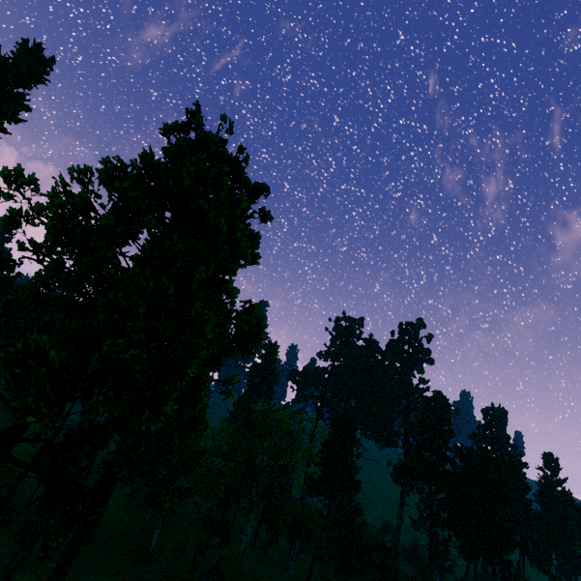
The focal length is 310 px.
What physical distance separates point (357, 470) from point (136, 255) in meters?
73.0

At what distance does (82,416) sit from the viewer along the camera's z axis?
8644mm

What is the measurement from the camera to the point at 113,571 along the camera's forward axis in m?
34.5

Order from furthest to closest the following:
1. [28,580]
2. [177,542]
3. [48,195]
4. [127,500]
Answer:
[127,500], [177,542], [28,580], [48,195]

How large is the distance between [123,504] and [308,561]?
36.1 meters

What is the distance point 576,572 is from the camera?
64.2 metres

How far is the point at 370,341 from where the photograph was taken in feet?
261

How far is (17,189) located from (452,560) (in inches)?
3681

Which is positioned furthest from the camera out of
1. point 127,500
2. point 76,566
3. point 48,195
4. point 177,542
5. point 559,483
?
point 559,483

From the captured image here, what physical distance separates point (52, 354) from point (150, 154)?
8310 millimetres

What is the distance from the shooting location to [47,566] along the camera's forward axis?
1205 inches

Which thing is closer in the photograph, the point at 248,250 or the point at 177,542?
the point at 248,250

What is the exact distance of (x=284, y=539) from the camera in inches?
2619

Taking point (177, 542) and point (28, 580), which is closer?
point (28, 580)

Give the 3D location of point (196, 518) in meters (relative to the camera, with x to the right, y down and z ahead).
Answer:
(-18.39, 44.90, 60.65)

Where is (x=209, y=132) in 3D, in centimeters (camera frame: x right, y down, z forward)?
(-420, -819, 1610)

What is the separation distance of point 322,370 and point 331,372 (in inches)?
96.8

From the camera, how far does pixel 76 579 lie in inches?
1235

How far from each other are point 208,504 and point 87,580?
48.0 meters

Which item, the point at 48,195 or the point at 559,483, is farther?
the point at 559,483

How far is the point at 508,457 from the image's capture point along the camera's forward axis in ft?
251

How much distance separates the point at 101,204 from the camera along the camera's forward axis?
49.0ft

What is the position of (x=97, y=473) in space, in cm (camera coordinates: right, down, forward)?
(-3947, 3736, 6298)
